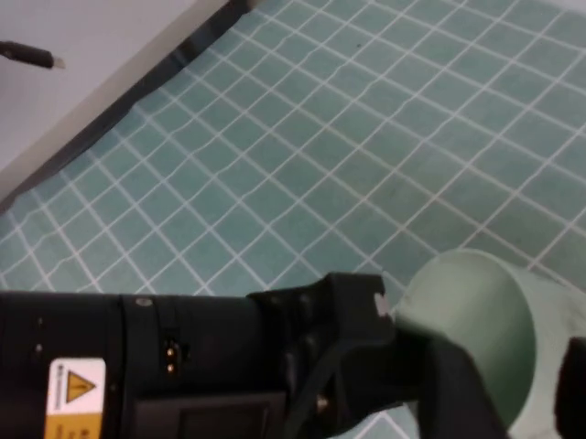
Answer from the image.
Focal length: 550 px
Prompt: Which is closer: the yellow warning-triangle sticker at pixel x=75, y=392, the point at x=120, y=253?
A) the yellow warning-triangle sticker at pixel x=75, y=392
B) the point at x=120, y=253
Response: A)

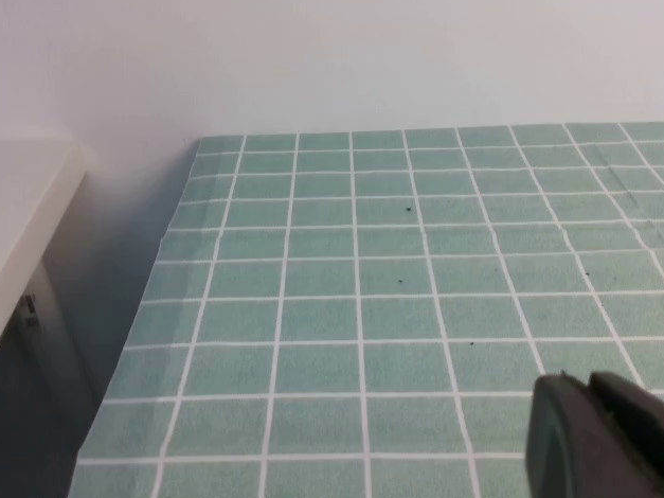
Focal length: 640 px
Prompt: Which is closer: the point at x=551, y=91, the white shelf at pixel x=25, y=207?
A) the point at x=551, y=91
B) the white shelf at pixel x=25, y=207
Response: B)

